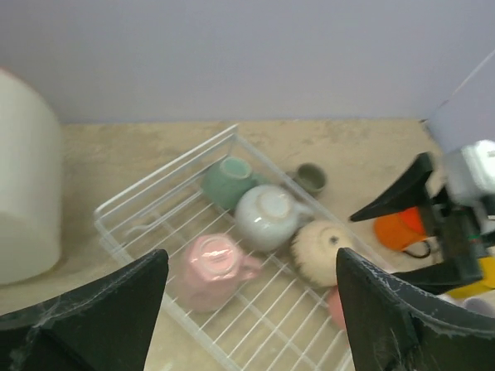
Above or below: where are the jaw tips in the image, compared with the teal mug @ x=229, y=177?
below

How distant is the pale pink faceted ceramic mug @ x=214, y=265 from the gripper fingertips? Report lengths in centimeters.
23.5

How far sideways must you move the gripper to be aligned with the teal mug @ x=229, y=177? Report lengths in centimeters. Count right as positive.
-5.3

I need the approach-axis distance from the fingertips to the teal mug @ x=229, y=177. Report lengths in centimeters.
28.8

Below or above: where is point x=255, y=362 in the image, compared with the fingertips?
below

